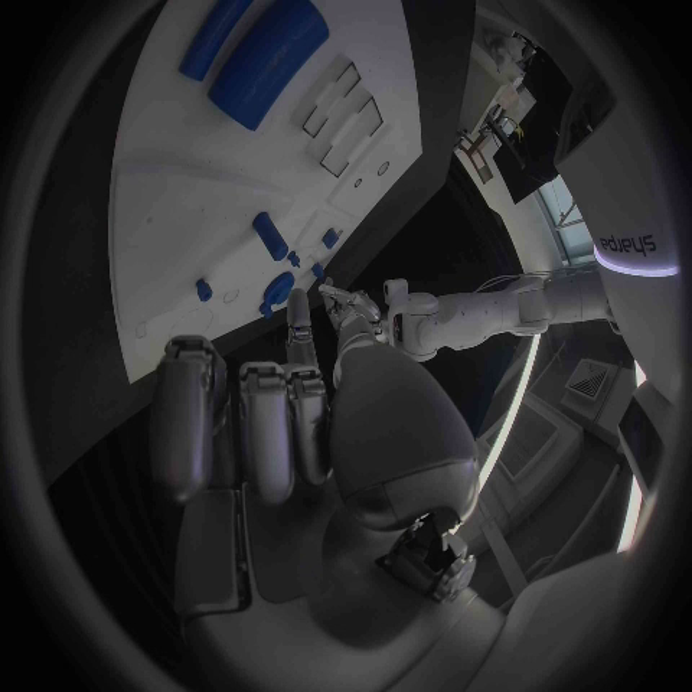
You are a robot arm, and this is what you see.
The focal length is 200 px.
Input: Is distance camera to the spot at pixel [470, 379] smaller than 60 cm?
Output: no
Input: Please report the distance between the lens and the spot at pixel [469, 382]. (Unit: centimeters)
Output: 114.2 cm
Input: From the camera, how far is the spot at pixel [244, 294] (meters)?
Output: 0.257 m
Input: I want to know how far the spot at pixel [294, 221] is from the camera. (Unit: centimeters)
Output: 21.7 cm
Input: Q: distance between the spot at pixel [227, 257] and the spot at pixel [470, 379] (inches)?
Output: 55.8 in
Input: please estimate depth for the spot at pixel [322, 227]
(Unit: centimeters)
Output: 27.6 cm
